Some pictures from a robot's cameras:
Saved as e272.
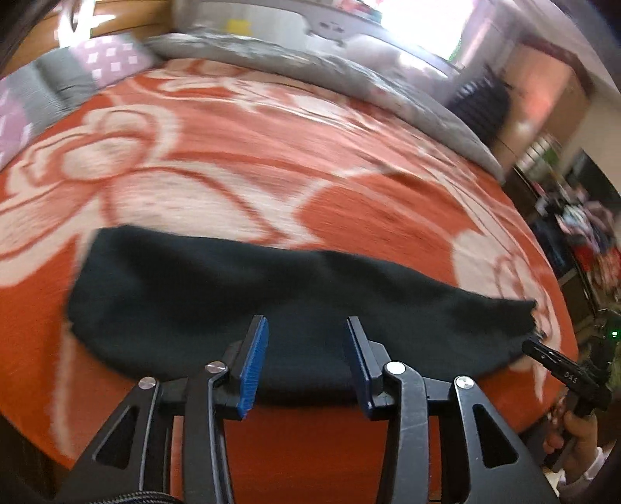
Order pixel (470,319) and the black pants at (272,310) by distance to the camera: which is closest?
black pants at (272,310)

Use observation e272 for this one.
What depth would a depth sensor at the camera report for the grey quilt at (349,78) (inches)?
30.9

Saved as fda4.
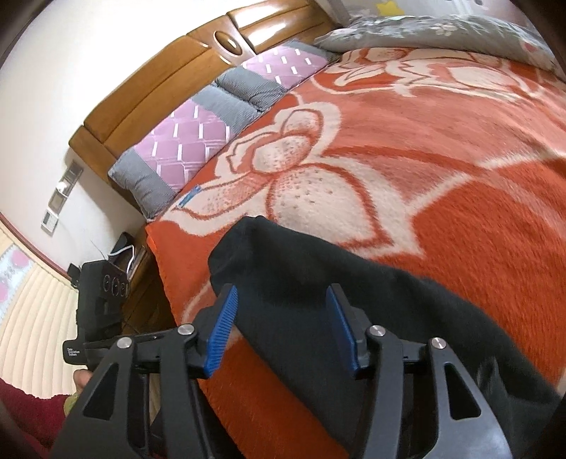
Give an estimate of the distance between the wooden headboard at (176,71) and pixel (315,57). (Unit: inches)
27.1

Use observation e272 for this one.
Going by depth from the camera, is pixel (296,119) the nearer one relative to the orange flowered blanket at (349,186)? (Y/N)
N

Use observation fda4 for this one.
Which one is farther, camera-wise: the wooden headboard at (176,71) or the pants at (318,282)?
wooden headboard

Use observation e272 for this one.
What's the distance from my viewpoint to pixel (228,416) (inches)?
2.5

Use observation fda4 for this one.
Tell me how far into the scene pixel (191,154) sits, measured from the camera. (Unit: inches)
28.6

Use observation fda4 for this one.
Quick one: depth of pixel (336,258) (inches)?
8.6

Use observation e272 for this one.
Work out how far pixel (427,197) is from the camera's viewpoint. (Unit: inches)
19.6

